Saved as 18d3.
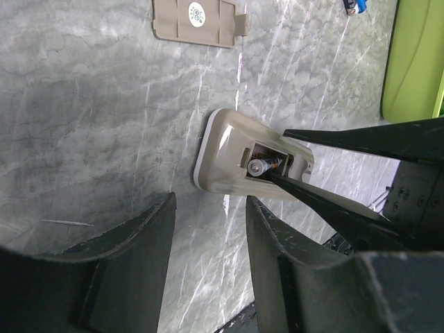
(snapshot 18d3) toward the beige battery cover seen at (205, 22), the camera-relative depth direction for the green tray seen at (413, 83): closer
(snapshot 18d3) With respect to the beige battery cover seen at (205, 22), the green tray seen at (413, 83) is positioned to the right in the frame.
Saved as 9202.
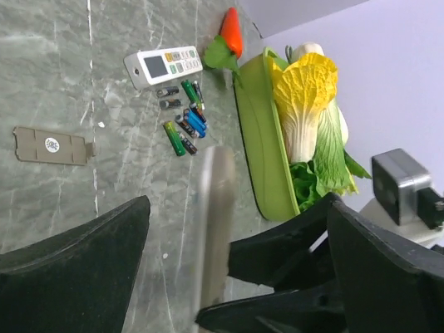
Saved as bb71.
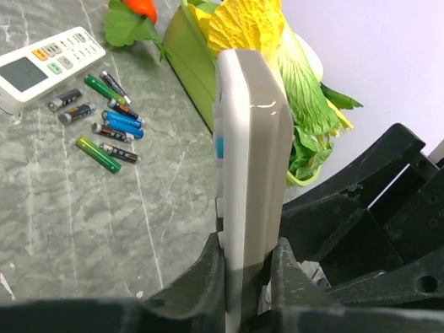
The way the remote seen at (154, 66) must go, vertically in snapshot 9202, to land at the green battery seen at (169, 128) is down.
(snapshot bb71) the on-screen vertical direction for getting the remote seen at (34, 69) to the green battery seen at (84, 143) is down
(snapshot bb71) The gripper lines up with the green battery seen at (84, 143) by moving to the left.
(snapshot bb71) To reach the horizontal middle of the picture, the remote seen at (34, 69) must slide right.
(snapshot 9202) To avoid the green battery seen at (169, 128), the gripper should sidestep right.
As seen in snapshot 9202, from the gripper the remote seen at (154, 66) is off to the left.
